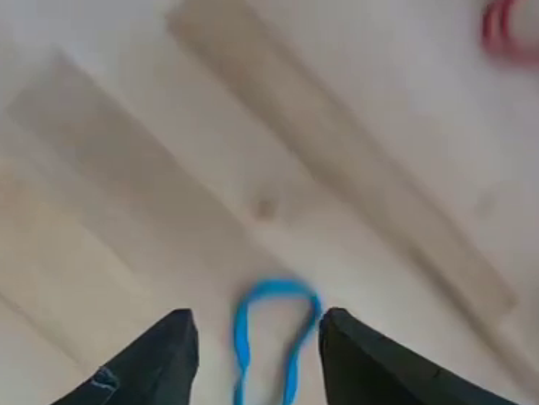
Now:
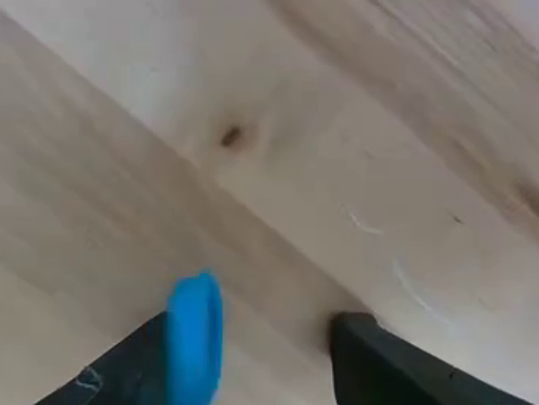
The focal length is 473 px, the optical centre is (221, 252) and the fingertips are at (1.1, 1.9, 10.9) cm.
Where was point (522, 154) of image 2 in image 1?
[412, 234]
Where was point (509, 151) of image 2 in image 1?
[406, 232]
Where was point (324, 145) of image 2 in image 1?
[310, 219]
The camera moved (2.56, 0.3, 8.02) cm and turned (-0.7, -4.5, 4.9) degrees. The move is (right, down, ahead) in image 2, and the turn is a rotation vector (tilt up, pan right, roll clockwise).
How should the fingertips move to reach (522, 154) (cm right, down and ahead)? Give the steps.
In image 1: (412, 234)
Lens distortion: small
Without the rotation = (412, 234) rotated by (0.7, 4.5, -4.9) degrees = (454, 209)
Disparity in x = 454 - 522 = -68 px
Pixels from centre = 454 - 221 = 233 px
Depth = (focal length × move right - pixels from centre × move ahead) / disparity = (473 × 2.56 - 233 × 8.02) / (-68) = (1210.88 - 1868.66) / (-68) = -657.78 / (-68) = 9.7 cm
Right of the camera = (x - centre x) × depth / focal length = (522 - 221) × 9.7 / 473 = 6.2 cm
Down from the camera = (y - centre y) × depth / focal length = (154 - 252) × 9.7 / 473 = -2.0 cm
From the fingertips = (right, down, depth) - fingertips = (6.2, -2.0, 9.7) - (1.1, 1.9, 10.9) = (5.1, -3.9, -1.2) cm
Between the fingers? no
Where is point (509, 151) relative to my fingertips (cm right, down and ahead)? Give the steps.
In image 1: (406, 232)
Lens distortion: small
Without the rotation = (406, 232) rotated by (0.7, 4.5, -4.9) degrees = (448, 207)
Disparity in x = 448 - 509 = -61 px
Pixels from centre = 448 - 221 = 227 px
Depth = (focal length × move right - pixels from centre × move ahead) / disparity = (473 × 2.56 - 227 × 8.02) / (-61) = (1210.88 - 1820.54) / (-61) = -609.66 / (-61) = 10.0 cm
Right of the camera = (x - centre x) × depth / focal length = (509 - 221) × 10.0 / 473 = 6.1 cm
Down from the camera = (y - centre y) × depth / focal length = (151 - 252) × 10.0 / 473 = -2.1 cm
From the fingertips = (right, down, depth) - fingertips = (6.1, -2.1, 10.0) - (1.1, 1.9, 10.9) = (5.0, -4.0, -0.9) cm
Between the fingers? no
